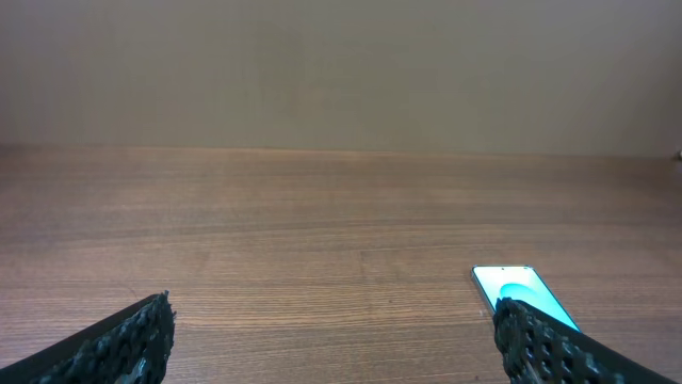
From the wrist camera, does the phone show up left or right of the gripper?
right
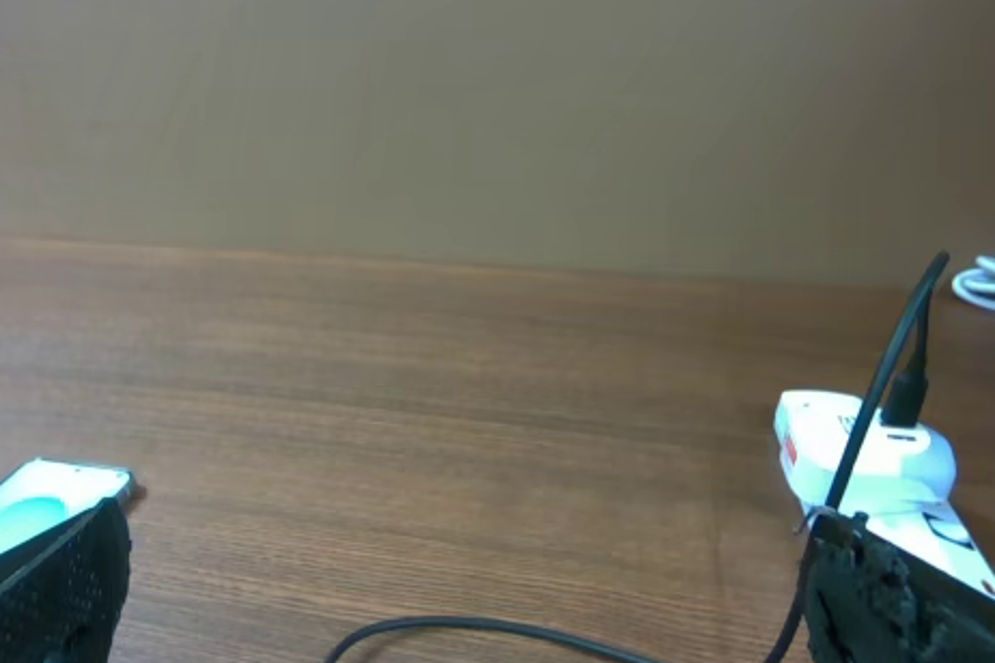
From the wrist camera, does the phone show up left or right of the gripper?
left
